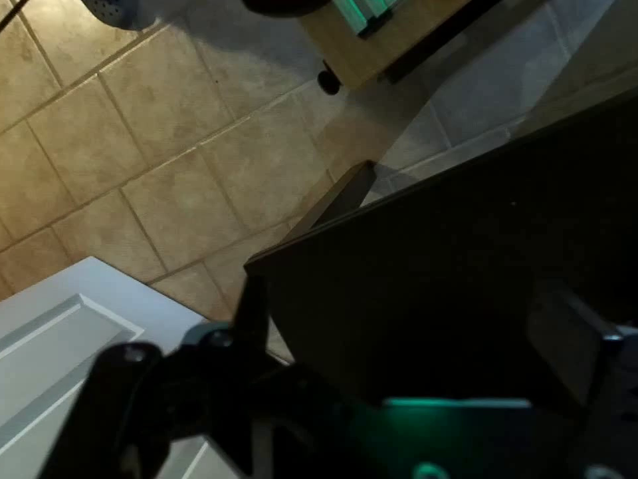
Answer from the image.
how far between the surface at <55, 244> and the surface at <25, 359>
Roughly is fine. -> 0.6 meters.
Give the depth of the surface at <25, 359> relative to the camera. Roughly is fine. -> 1.1 meters.
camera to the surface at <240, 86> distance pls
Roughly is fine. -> 1.3 meters.
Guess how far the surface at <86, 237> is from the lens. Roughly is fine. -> 1.6 meters.
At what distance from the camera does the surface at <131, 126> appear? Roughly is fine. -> 1.4 meters.
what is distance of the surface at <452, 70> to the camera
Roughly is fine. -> 1.2 meters.
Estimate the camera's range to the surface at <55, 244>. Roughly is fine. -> 1.6 meters.
